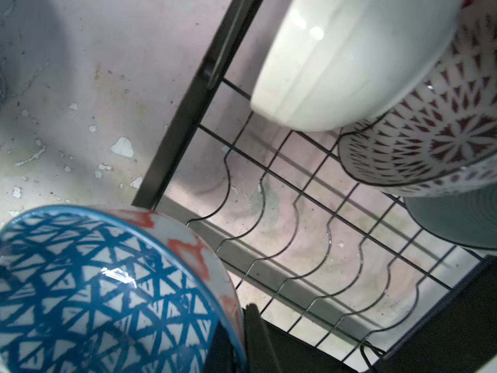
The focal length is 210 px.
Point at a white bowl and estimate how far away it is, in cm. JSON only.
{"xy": [353, 52], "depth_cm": 8.0}
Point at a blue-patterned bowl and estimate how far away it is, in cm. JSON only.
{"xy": [96, 301], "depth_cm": 11.5}
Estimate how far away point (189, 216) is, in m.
0.22
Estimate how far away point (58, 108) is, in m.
0.20
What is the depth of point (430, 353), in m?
0.20
